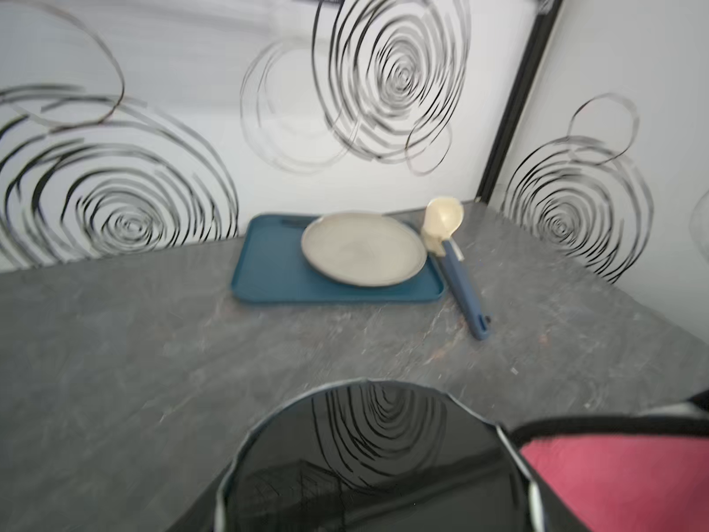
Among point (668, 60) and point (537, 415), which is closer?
point (537, 415)

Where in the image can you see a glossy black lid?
(370,461)

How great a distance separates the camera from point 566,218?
2.041 feet

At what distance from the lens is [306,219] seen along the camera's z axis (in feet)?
1.86

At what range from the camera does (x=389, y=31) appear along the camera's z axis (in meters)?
0.49

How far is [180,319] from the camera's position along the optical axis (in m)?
0.37

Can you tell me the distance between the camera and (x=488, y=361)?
0.36m

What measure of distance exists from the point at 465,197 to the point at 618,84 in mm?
357

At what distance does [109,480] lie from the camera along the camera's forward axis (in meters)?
0.24

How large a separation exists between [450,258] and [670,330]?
364mm

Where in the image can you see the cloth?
(670,483)

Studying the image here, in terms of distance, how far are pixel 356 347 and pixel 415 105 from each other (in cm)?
46.3

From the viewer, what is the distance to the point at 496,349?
37.3 cm

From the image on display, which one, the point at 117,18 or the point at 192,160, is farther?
the point at 192,160

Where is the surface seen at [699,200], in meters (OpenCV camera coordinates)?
(0.560, -0.100, 0.434)

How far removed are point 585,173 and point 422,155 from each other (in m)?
0.34

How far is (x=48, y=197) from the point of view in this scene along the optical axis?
0.43m

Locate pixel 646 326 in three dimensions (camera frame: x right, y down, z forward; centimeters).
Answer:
(46.5, 9.0, 43.1)

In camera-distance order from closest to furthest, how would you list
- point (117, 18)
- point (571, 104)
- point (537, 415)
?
1. point (537, 415)
2. point (117, 18)
3. point (571, 104)
